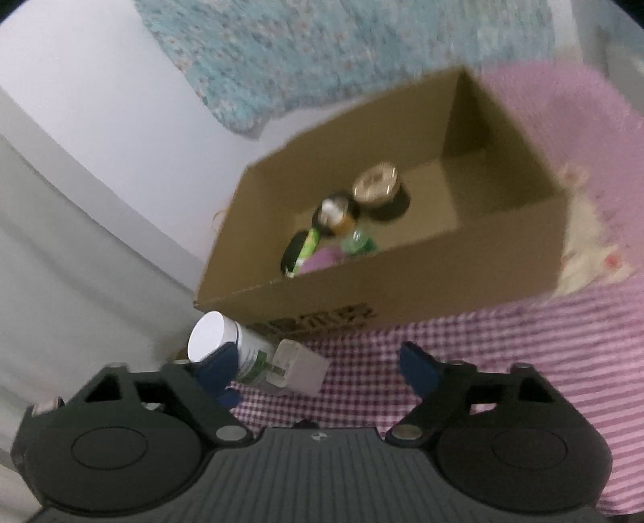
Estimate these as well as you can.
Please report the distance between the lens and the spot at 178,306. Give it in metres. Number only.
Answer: 1.106
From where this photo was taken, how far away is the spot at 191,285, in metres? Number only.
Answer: 1.031
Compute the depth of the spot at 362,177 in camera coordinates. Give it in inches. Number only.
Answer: 12.3
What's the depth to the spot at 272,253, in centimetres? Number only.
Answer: 35.9
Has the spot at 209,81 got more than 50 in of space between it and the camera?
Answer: No
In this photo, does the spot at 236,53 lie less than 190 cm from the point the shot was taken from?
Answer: Yes
